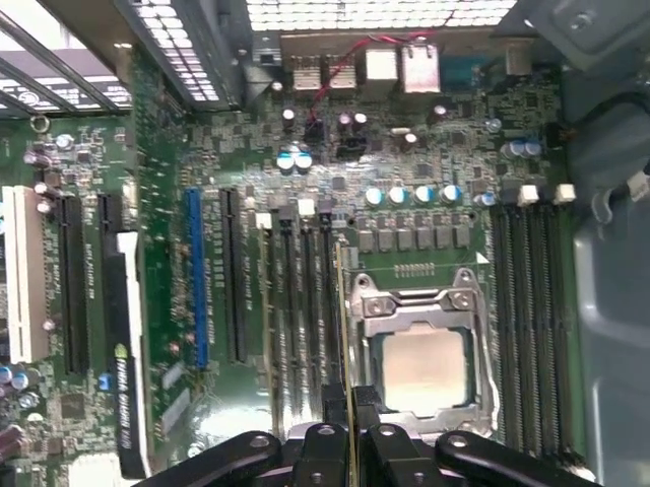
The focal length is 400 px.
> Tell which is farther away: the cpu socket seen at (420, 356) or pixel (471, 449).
cpu socket seen at (420, 356)
